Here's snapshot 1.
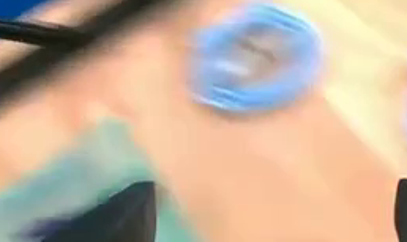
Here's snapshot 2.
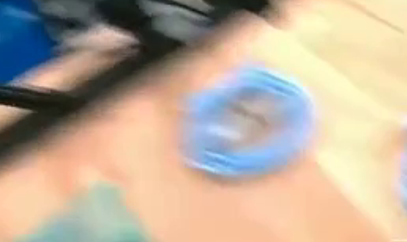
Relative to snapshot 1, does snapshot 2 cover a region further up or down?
up
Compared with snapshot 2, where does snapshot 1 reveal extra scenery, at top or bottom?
bottom
